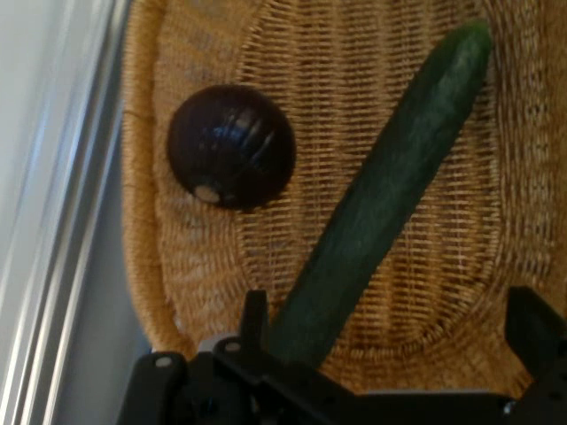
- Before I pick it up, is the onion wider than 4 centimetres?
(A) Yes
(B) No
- A
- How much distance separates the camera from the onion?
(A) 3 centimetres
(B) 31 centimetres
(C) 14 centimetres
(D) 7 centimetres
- B
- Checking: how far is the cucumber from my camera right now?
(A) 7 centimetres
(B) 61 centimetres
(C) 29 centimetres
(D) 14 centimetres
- C
